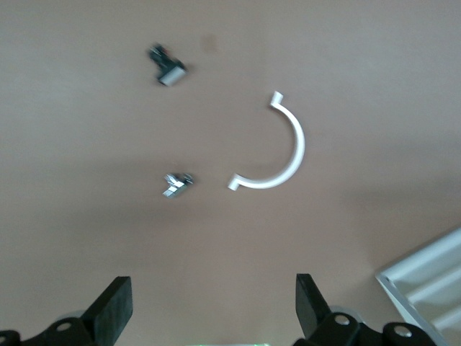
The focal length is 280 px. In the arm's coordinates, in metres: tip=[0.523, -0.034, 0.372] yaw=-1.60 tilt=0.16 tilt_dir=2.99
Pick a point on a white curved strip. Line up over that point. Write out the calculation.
White curved strip: pixel (238, 180)
Going straight down, the gripper lands at: (230, 159)
Error right in the picture ≈ 0.013 m
Error up in the picture ≈ -0.037 m
Picture right, in the arm's axes = (cos(yaw), sin(yaw)) = (cos(-1.60), sin(-1.60)) = (-0.029, -1.000)
Picture up, in the arm's axes = (-sin(yaw), cos(yaw)) = (1.000, -0.029)
Move = error right · picture right + error up · picture up = 0.013 · (-0.029, -1.000) + (-0.037) · (1.000, -0.029) = (-0.037, -0.012) m
Goal = tip + move = (0.523, -0.034) + (-0.037, -0.012) = (0.486, -0.046) m
Distance to move = √((-0.037)² + (-0.012)²) = 0.039 m
Lined up before the move (within 0.02 m)? 0.039 ≥ 0.02, so no
